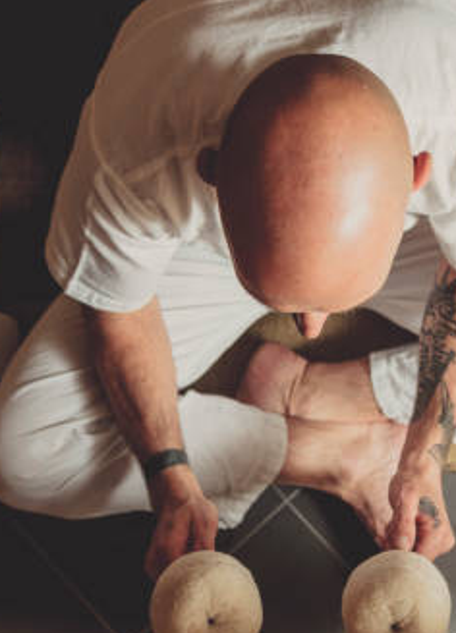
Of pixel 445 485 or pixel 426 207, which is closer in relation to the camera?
pixel 426 207

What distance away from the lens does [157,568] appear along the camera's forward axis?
1144 mm

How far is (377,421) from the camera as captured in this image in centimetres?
144

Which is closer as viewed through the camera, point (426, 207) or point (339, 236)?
point (339, 236)

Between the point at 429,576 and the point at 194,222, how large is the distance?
0.47 metres

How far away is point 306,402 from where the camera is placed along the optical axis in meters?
1.46

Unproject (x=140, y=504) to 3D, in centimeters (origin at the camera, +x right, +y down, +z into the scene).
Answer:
(-13, 28, 139)

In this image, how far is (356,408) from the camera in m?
1.45

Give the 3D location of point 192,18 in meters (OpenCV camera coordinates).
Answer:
(-0.04, -0.30, 0.94)

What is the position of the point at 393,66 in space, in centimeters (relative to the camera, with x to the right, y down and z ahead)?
(16, -24, 88)

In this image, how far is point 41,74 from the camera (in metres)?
1.64

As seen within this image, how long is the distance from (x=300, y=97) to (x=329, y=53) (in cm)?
11

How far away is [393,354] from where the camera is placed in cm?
144

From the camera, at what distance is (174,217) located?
104 cm

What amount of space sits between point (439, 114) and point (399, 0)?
0.12 meters

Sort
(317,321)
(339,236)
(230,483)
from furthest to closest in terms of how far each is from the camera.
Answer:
(230,483)
(317,321)
(339,236)

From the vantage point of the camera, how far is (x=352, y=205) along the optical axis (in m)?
0.79

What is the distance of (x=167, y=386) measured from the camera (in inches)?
48.1

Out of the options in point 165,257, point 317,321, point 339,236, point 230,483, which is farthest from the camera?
point 230,483

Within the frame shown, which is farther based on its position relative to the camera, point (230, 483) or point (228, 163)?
point (230, 483)

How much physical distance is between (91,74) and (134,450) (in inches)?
28.5

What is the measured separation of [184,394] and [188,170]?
1.69 feet

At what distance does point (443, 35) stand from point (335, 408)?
69 centimetres
